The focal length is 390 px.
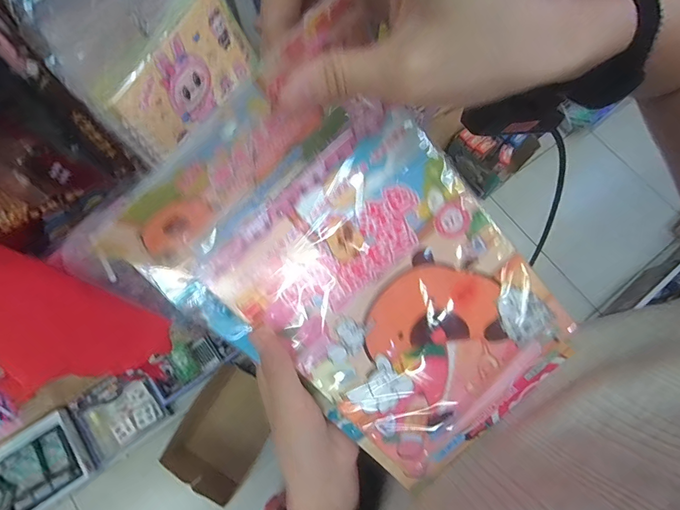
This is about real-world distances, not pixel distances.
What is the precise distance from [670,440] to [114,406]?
1.452 meters

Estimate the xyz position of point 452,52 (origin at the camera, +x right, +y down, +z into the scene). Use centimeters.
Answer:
(3.9, -7.1, 13.5)

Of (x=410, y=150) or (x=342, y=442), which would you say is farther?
(x=342, y=442)

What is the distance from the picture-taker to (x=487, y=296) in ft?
0.729

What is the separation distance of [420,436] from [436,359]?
0.050 meters

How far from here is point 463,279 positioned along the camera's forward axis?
0.714 ft

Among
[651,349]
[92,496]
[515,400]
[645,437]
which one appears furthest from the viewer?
[92,496]

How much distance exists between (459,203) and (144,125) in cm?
20.9

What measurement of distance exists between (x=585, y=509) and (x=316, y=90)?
213 mm

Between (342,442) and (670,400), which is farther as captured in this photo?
(342,442)

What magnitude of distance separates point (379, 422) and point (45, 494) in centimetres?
133.8

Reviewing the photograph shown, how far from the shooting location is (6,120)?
265 mm

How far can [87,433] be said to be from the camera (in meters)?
1.207

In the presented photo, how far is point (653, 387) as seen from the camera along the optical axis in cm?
19.2

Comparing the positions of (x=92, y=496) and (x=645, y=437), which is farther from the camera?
(x=92, y=496)

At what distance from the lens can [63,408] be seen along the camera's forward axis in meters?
1.217

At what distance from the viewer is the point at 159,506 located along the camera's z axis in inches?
50.51

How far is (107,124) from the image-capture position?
9.84 inches

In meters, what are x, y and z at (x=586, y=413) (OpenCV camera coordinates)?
(0.130, 0.084, 0.204)

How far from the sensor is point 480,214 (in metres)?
0.212

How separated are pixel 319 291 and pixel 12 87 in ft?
0.800

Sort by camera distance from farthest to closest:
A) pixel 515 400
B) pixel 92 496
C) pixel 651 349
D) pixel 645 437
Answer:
1. pixel 92 496
2. pixel 515 400
3. pixel 651 349
4. pixel 645 437

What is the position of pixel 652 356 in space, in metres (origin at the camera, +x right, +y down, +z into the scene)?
(0.160, 0.052, 0.198)
